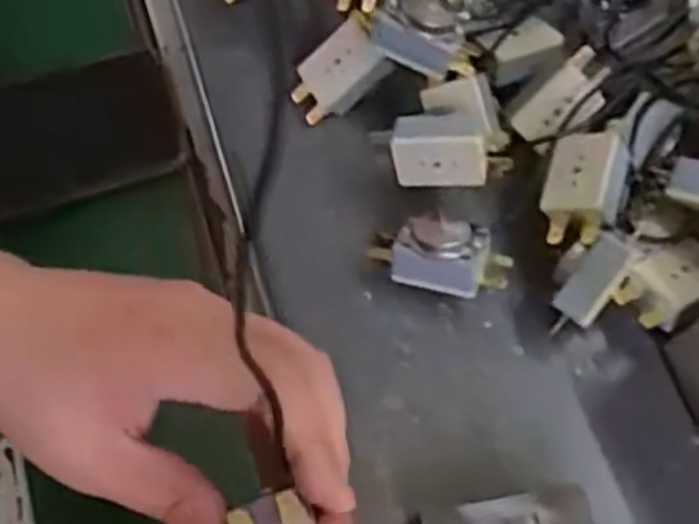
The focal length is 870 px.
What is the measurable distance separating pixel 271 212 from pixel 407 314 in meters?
0.086

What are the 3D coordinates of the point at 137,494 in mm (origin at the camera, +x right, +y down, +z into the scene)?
(-64, 70, 261)

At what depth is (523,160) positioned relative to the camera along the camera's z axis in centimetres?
40.1

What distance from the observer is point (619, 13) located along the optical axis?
0.422 m

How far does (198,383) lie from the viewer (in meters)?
0.248

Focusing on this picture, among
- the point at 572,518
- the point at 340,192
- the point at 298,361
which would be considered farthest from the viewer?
the point at 340,192

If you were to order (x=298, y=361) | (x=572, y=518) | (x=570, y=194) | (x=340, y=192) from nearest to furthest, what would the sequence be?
(x=298, y=361)
(x=572, y=518)
(x=570, y=194)
(x=340, y=192)

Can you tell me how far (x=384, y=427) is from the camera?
36.9 cm

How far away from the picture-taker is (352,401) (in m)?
0.377

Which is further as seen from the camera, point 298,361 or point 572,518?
point 572,518

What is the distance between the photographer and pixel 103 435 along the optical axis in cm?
26.0

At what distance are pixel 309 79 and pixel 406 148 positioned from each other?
0.232 feet

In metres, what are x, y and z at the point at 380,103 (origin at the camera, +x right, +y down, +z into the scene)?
(0.015, -0.077, 0.421)

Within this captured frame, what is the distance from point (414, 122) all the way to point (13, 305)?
18.2cm

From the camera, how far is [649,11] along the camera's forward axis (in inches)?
16.81

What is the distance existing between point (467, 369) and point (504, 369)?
1.7 cm

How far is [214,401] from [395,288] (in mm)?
152

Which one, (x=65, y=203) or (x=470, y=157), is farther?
(x=65, y=203)

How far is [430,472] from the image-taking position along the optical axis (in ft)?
1.171

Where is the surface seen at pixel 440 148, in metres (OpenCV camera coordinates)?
(0.038, -0.048, 0.366)

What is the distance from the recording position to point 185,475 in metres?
0.258

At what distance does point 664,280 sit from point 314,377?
17.6 centimetres

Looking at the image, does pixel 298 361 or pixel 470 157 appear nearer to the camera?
pixel 298 361
